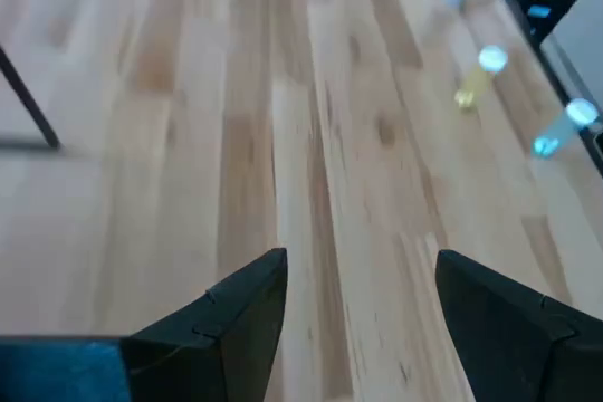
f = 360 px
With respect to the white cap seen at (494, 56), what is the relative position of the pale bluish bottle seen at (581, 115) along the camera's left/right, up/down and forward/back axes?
right by 7.8 centimetres; down by 6.2 centimetres; back by 1.3 centimetres
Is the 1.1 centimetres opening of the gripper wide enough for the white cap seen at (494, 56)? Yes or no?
no
